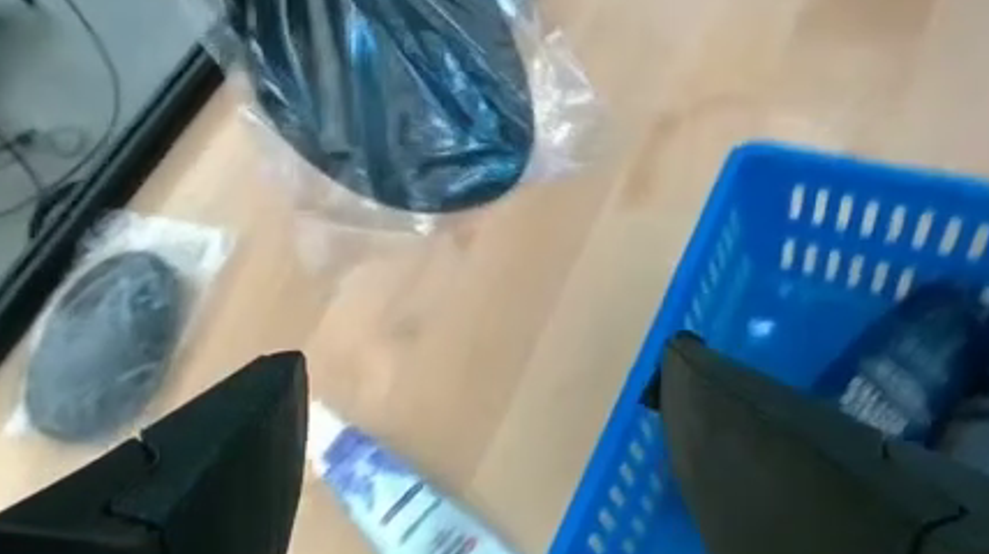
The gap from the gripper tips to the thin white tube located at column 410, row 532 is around 0.158 meters.
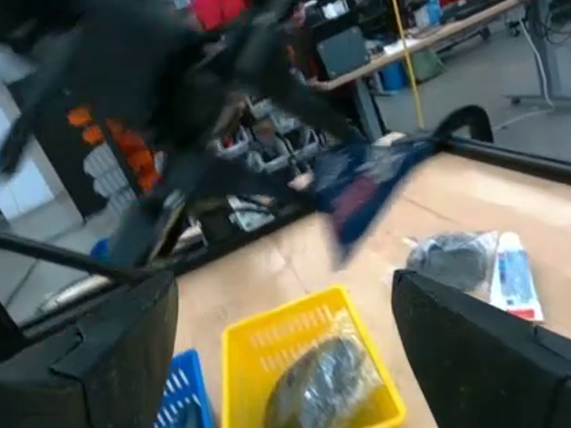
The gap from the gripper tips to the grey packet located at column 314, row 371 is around 0.237 meters.
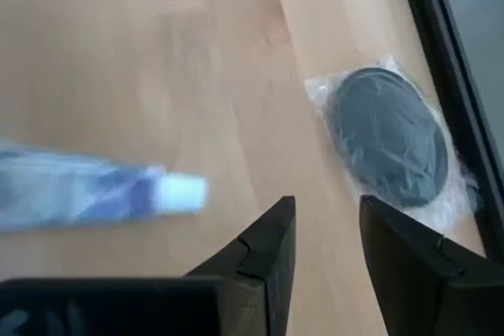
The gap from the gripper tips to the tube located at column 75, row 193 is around 0.102 meters.
